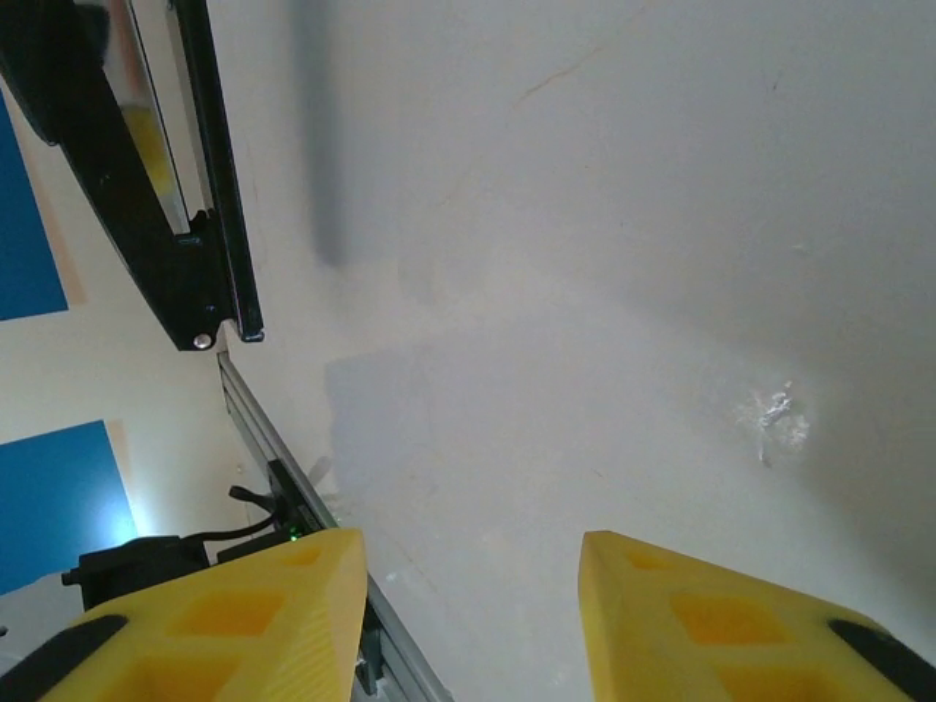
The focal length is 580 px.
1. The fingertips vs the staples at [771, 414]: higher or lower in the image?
lower
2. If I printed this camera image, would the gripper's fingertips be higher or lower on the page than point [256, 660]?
higher
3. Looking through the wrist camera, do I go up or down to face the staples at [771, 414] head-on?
up
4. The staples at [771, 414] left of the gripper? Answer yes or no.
no
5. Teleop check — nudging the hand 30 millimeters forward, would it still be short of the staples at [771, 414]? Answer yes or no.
no
